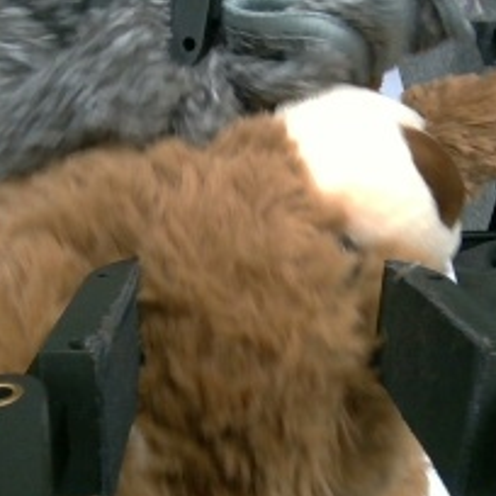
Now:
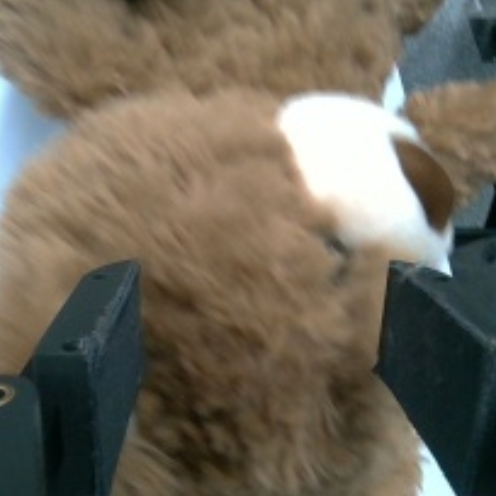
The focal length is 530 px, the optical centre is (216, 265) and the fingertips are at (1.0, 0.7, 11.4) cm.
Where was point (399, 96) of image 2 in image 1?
[398, 89]
